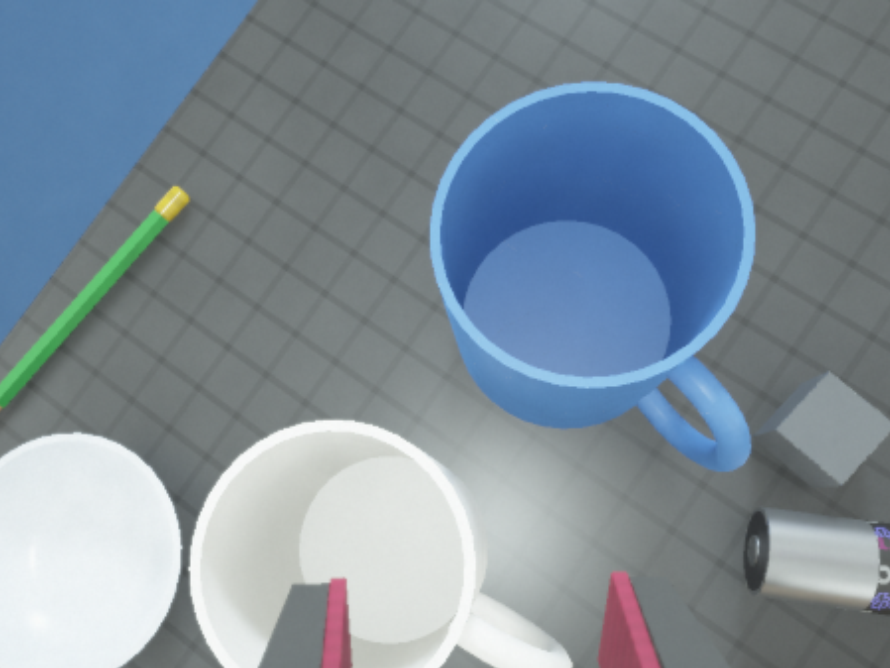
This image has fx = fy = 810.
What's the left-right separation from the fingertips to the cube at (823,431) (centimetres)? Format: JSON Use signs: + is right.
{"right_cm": 14.3}

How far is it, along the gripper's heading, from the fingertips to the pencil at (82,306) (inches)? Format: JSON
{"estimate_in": 9.8}

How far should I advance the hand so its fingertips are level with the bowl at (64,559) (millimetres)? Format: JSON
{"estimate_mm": 182}

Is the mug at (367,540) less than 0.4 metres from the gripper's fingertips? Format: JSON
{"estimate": true}

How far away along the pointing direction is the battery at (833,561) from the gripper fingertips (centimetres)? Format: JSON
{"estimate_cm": 12.8}

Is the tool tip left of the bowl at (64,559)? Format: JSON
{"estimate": false}

